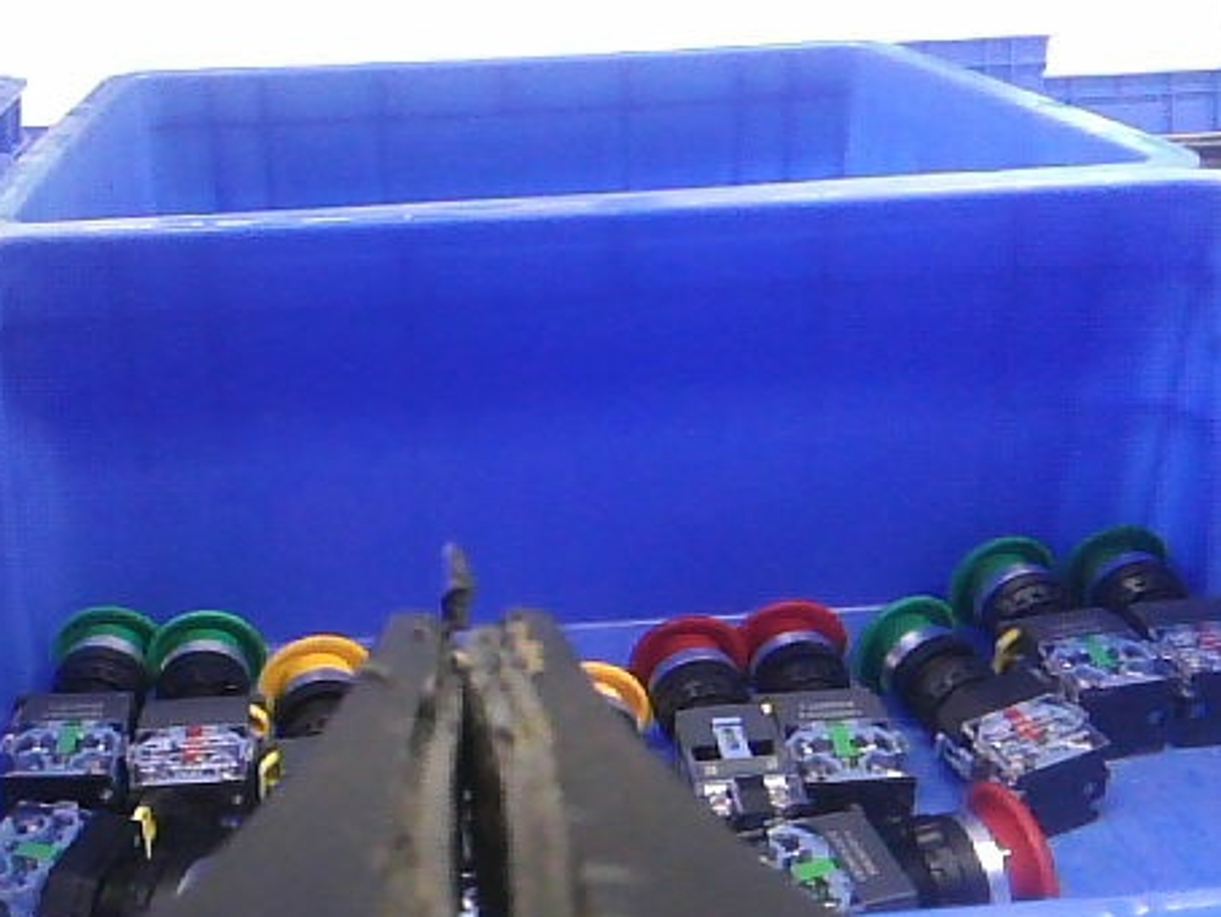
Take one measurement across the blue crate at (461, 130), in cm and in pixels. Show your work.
True size ≈ 42.8 cm
Opposite edges: (30, 150), (1048, 104)
Apparent size = √((1048 - 30)² + (150 - 104)²) = 1019 px
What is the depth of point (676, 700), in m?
0.40
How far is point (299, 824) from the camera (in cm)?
8.3
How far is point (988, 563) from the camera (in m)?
0.46
